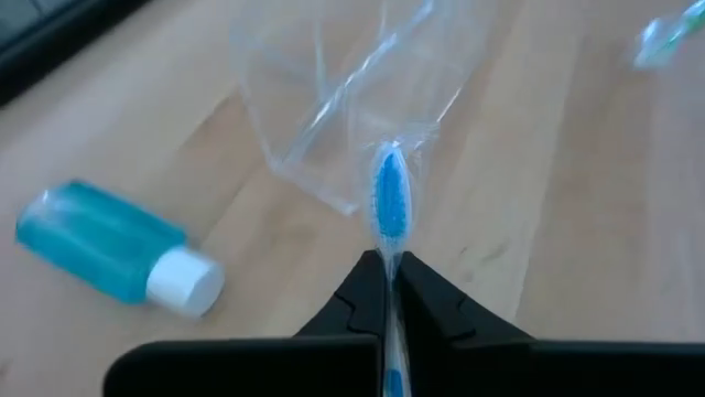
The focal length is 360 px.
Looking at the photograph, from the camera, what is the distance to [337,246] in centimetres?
16.3

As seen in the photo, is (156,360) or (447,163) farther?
(447,163)

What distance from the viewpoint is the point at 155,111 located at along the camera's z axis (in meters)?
0.205

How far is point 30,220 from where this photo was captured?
0.501 feet

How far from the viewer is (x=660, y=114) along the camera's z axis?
0.681ft

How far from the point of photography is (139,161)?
186mm

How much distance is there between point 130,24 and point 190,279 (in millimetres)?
208

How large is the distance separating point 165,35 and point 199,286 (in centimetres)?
18.8

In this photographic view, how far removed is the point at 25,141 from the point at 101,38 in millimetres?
91

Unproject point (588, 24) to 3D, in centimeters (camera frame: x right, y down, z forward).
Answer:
(16.6, -12.6, 25.1)

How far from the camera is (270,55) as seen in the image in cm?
23.1

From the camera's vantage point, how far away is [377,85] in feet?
0.715

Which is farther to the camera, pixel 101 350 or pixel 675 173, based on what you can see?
pixel 675 173

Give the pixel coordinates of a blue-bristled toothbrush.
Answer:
(391,201)

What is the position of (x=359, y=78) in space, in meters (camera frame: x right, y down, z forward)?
(0.003, -0.076, 0.221)

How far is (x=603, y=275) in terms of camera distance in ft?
0.514

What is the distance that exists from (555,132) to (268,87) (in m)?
0.169

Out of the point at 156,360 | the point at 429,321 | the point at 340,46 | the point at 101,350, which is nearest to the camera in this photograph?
the point at 156,360

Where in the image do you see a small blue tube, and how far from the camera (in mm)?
(111,245), 146 mm
